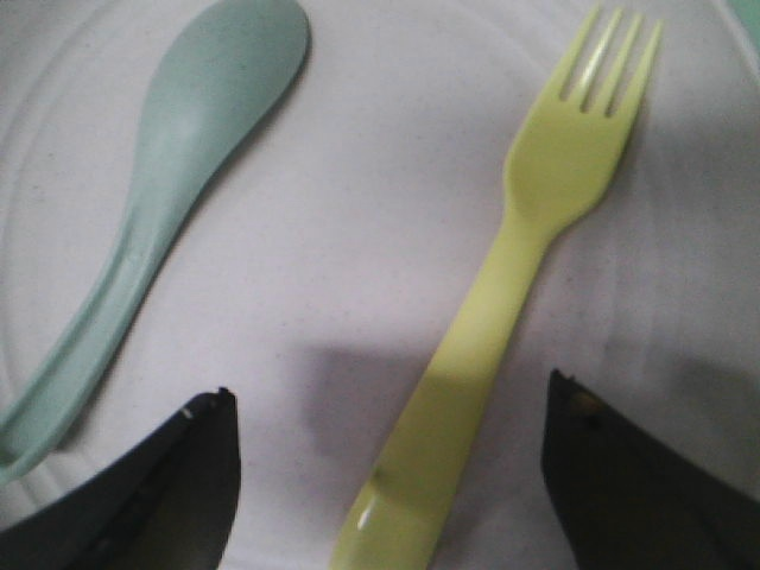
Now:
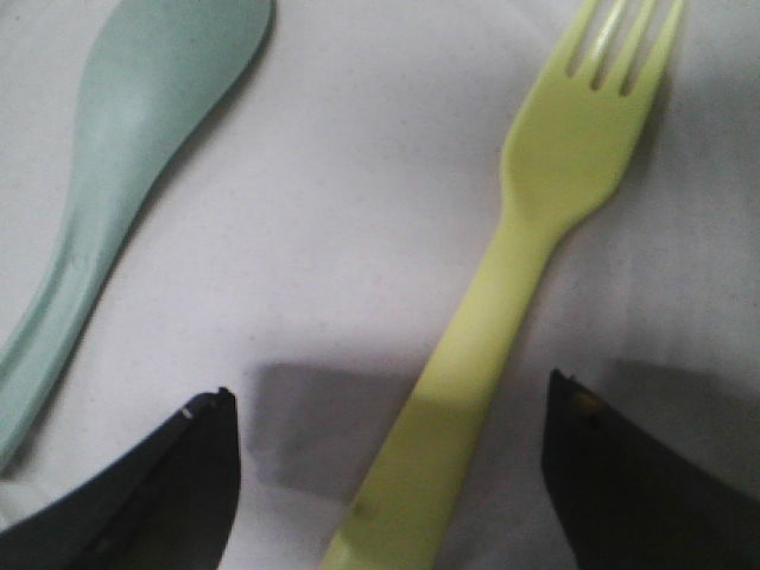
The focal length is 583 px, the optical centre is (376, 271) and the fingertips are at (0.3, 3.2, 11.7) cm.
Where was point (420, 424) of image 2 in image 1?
[431, 400]
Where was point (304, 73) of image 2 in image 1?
[334, 95]
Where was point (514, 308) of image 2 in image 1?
[514, 299]
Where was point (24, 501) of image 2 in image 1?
[76, 471]
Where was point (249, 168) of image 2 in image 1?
[286, 176]
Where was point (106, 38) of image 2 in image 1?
[167, 64]
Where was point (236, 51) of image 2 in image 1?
[278, 77]
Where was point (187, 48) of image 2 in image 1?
[237, 73]
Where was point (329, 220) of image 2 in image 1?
[353, 222]
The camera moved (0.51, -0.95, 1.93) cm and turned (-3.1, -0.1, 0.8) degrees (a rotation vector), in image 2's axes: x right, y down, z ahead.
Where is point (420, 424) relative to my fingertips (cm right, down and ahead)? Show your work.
In image 1: (431, 400)
Lens distortion: small
Corrected for the turn = (431, 400) rotated by (3.1, 0.1, -0.8) degrees = (433, 367)
Parallax in y = 367 - 424 = -57 px
Pixels from centre = 367 - 271 = 96 px
Depth = (focal length * move down - pixels from centre * move ahead) / parallax = (583 * (-0.95) - 96 * 1.93) / (-57) = (-553.85 - 185.28) / (-57) = -739.13 / (-57) = 13.0 cm
Right of the camera = (x - centre x) * depth / focal length = (420 - 376) * 13.0 / 583 = 1.0 cm
Down from the camera = (y - centre y) * depth / focal length = (424 - 271) * 13.0 / 583 = 3.4 cm
Offset = (right, down, depth) - fingertips = (1.0, 3.4, 13.0) - (0.3, 3.2, 11.7) = (0.7, 0.2, 1.3) cm
Between the fingers? maybe
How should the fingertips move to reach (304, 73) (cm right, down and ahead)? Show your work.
In image 1: (334, 95)
Lens distortion: small
Corrected for the turn = (334, 95) rotated by (3.1, 0.1, -0.8) degrees = (332, 61)
Parallax in x = 332 - 304 = 28 px
Pixels from centre = 332 - 376 = -44 px
Depth = (focal length * move right - pixels from centre * move ahead) / parallax = (583 * 0.51 - (-44) * 1.93) / 28 = (297.33 - (-84.92)) / 28 = 382.25 / 28 = 13.7 cm
Right of the camera = (x - centre x) * depth / focal length = (304 - 376) * 13.7 / 583 = -1.7 cm
Down from the camera = (y - centre y) * depth / focal length = (73 - 271) * 13.7 / 583 = -4.7 cm
Offset = (right, down, depth) - fingertips = (-1.7, -4.7, 13.7) - (0.3, 3.2, 11.7) = (-2.0, -7.9, 2.0) cm
Between the fingers? no
